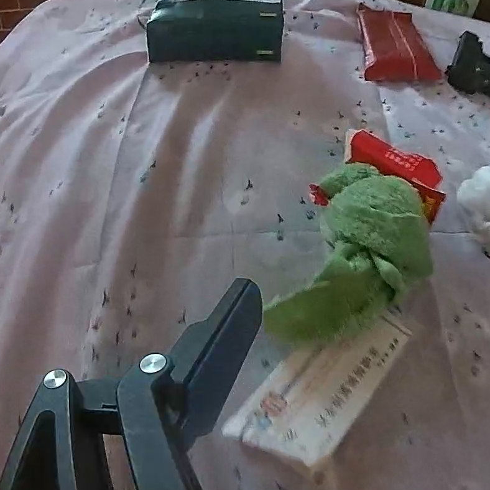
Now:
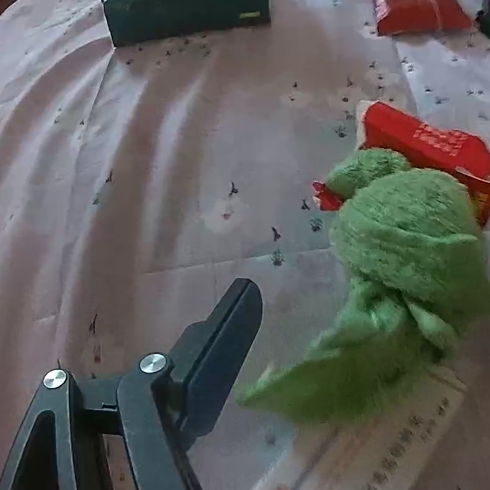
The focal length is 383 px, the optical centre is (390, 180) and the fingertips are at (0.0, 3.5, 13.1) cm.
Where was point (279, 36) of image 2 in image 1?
[286, 72]
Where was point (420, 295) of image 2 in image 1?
[381, 251]
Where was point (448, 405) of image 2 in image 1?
[397, 343]
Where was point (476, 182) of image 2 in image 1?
[425, 189]
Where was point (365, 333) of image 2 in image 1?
[344, 270]
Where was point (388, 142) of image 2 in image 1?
[367, 158]
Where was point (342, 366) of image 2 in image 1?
[327, 295]
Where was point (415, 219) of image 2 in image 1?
[381, 203]
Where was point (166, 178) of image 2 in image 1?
[196, 171]
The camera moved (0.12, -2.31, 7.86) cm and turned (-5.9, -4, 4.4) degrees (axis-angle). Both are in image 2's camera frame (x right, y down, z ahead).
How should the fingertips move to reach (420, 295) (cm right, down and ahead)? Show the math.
In image 1: (381, 251)
Lens distortion: small
Corrected for the turn = (381, 251) rotated by (5.9, 4, -4.4) degrees = (412, 210)
Shift in y = 210 − 295 = -85 px
Pixels from centre = 210 − 180 = 30 px
Depth = (focal length × move down − pixels from centre × move ahead) / shift = (383 × (-2.31) − 30 × 7.86) / (-85) = (-884.73 − 235.8) / (-85) = -1120.53 / (-85) = 13.2 cm
Right of the camera ≈ 1.1 cm
Down from the camera ≈ 4.1 cm
Offset = (right, down, depth) − fingertips = (1.1, 4.1, 13.2) − (0.0, 3.5, 13.1) = (1.1, 0.6, 0.1) cm
Is that point where the fingertips would close? yes
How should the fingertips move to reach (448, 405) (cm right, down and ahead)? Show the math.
In image 1: (397, 343)
Lens distortion: too large to triangulate
Depth ≈ 14.6 cm
Right of the camera ≈ 2.5 cm
Down from the camera ≈ 9.9 cm
Offset = (right, down, depth) − fingertips = (2.5, 9.9, 14.6) − (0.0, 3.5, 13.1) = (2.5, 6.4, 1.5) cm
Is that point where the fingertips would close? no
